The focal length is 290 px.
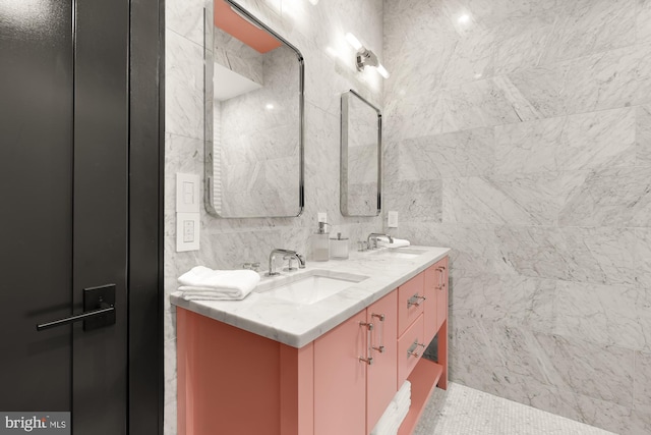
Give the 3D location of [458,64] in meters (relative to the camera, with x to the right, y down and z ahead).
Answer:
(0.91, -1.04, 2.02)

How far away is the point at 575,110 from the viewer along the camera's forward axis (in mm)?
1659

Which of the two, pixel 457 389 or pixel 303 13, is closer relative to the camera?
pixel 303 13

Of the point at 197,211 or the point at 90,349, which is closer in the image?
the point at 90,349

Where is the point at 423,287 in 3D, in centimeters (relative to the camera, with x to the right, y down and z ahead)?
(49, 35, 148)

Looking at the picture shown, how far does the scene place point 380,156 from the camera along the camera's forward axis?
90.0 inches

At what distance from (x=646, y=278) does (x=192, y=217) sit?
2.18 metres

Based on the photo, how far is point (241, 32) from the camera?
116cm

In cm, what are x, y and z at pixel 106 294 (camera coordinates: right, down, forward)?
(-59, 21, 79)

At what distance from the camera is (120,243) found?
814 millimetres

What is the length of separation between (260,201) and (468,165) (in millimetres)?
1450

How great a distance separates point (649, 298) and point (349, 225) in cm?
160

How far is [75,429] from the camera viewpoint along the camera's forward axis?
2.42 feet

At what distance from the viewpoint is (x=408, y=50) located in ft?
7.27

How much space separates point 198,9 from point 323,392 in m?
1.27

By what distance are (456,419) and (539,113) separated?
1.84 metres

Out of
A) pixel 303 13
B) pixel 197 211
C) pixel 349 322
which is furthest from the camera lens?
pixel 303 13

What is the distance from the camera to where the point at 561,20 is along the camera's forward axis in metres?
1.70

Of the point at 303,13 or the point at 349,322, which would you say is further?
the point at 303,13

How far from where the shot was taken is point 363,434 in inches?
37.0

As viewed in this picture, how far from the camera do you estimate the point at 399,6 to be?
225 cm

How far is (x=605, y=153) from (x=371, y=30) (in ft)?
5.46

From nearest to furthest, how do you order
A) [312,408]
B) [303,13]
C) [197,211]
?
[312,408] < [197,211] < [303,13]
